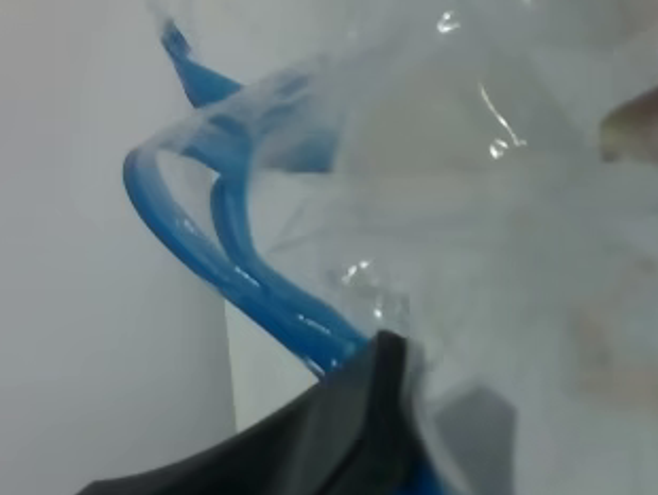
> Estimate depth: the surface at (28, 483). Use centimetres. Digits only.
91
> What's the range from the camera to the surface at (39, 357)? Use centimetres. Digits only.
89
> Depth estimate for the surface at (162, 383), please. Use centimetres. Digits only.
92
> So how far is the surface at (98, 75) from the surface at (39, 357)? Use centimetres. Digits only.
19
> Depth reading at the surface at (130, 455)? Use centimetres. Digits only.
93
